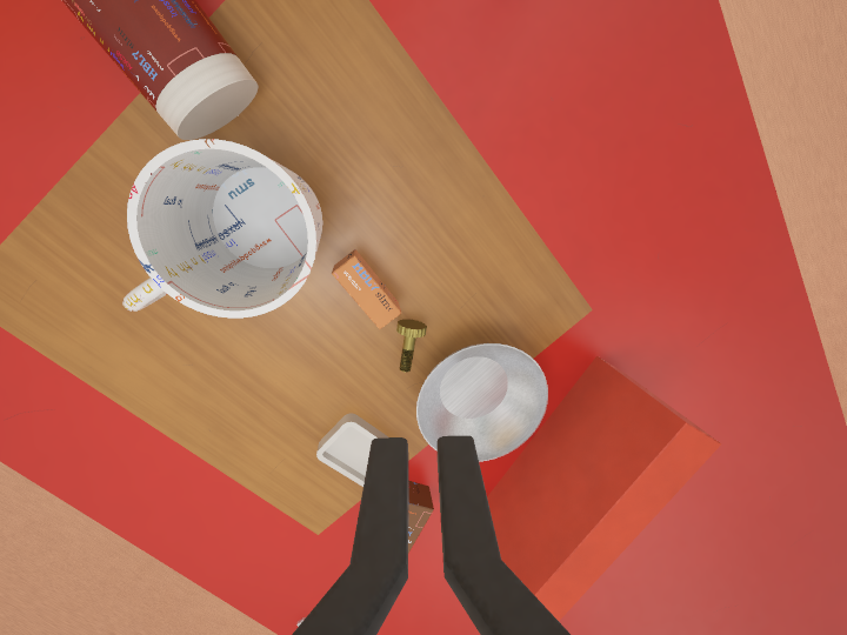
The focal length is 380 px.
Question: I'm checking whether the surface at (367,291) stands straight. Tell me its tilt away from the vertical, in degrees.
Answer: 90 degrees.

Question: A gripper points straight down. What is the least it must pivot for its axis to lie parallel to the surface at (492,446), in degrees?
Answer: 34 degrees.

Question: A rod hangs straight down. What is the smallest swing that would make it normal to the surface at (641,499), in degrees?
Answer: 0 degrees.

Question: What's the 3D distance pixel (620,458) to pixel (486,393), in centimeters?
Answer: 11.4 centimetres.

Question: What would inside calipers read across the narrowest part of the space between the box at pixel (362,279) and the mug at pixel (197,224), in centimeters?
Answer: 1.6 centimetres.

